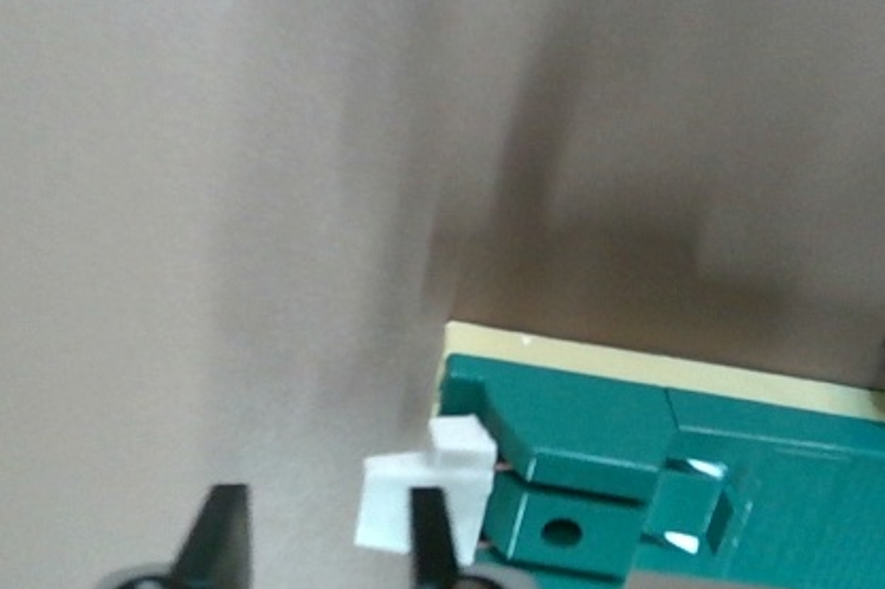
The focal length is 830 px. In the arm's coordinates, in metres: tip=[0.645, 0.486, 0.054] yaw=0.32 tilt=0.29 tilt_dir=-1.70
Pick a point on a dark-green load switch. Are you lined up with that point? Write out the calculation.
Dark-green load switch: pixel (660, 464)
Spot straight below the gripper: (365, 392)
Offset right in the image ≈ 0.067 m
Offset up in the image ≈ 0.012 m (measured in the arm's xy plane; from this camera angle, the point appears below the landing spot)
Image right, in the arm's axes = (cos(yaw), sin(yaw)) = (cos(0.32), sin(0.32)) = (0.949, 0.315)
Image up, in the arm's axes = (-sin(yaw), cos(yaw)) = (-0.315, 0.949)
Move = offset right * image right + offset up * image up = 0.067 * (0.949, 0.315) + 0.012 * (-0.315, 0.949) = (0.060, 0.032) m
Goal = tip + move = (0.645, 0.486) + (0.060, 0.032) = (0.705, 0.518) m
Distance to move = sqrt(0.060^2 + 0.032^2) = 0.068 m
Lined up (within 0.02 m)? 0.068 >= 0.02, so no
